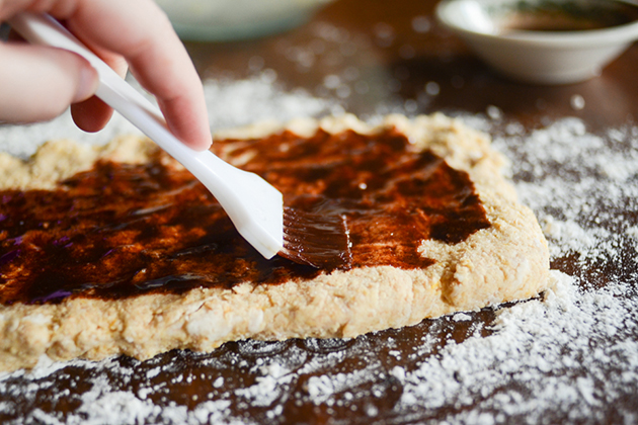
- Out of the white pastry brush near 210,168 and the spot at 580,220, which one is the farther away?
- The spot at 580,220.
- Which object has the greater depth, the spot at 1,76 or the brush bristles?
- The brush bristles.
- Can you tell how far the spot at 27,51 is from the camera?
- 23.6cm.
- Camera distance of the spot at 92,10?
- 24.5cm.
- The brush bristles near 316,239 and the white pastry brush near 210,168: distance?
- 4.9cm.
